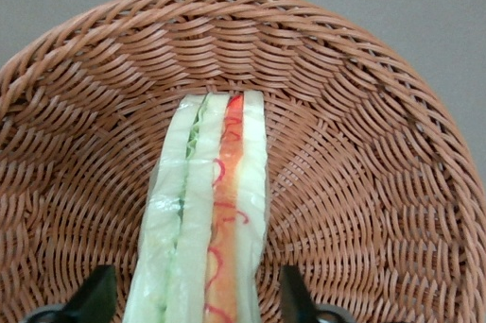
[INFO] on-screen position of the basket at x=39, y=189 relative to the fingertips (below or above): above
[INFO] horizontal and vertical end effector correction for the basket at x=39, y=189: 4.0 in left; 1.0 in up
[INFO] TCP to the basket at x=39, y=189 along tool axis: 2.4 in
